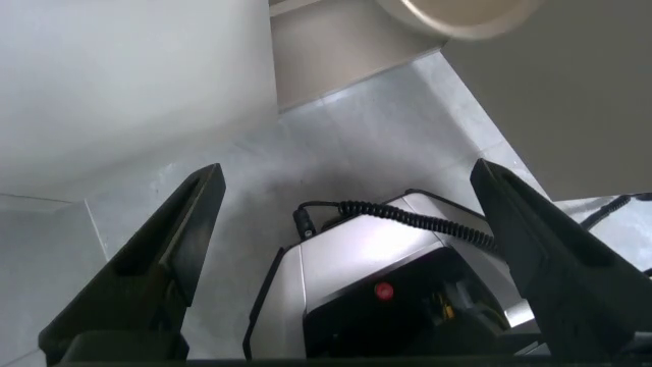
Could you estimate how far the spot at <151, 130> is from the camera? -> Approximately 0.456 meters.
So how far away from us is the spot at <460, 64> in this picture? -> Approximately 0.684 meters.
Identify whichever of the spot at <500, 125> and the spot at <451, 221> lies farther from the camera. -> The spot at <500, 125>.
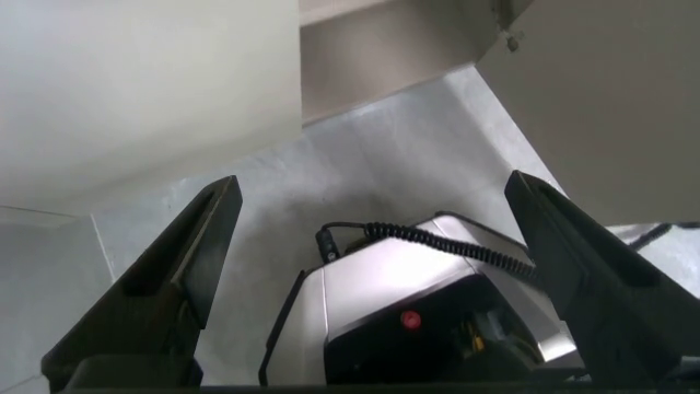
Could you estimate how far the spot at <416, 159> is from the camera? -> Approximately 0.786 meters.
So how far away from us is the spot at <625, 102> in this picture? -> Approximately 0.502 meters.
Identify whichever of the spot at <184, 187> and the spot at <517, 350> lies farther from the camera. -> The spot at <184, 187>.
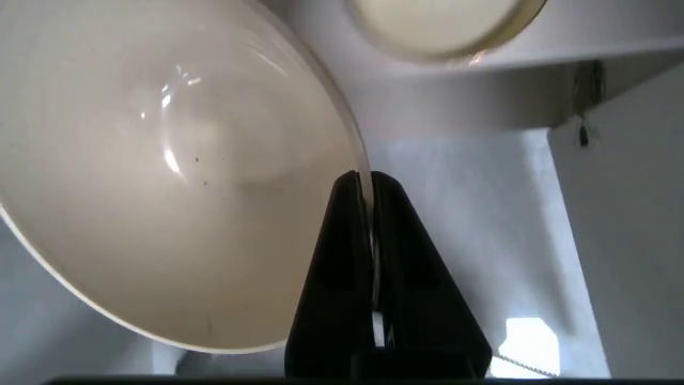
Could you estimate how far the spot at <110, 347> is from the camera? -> Approximately 0.710 meters.
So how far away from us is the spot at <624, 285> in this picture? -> Approximately 0.402 meters.
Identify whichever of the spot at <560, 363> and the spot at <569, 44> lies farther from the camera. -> The spot at <560, 363>.
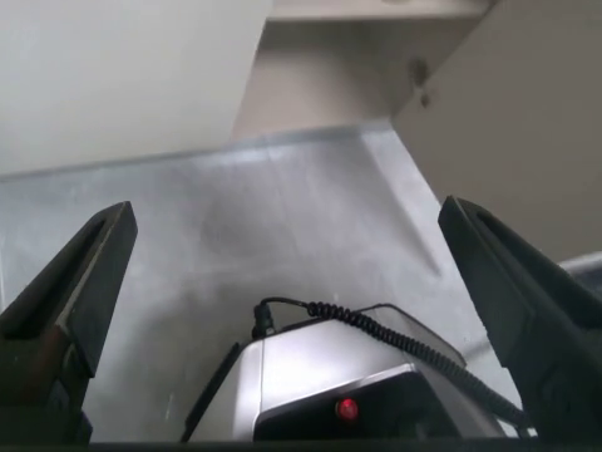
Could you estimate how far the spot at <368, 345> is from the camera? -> Approximately 0.581 meters.
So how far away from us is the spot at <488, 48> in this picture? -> Approximately 0.700 meters.
